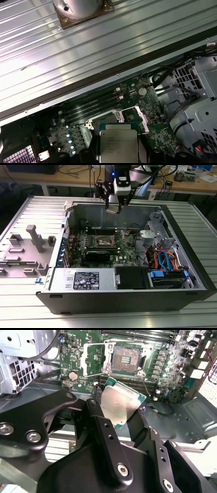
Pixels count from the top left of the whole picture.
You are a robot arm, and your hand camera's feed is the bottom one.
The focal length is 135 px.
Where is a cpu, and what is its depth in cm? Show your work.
Location: (118, 402)
Edges: (101, 395), (133, 413)
Size in pixels = √((133 − 101)² + (413 − 395)²) = 37 px
True size ≈ 4.2 cm
Distance = focal length × true size / size in pixels = 135 × 4.2 / 37 = 15.3 cm
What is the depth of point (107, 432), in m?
0.083
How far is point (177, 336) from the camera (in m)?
0.246
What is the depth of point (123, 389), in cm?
14.4
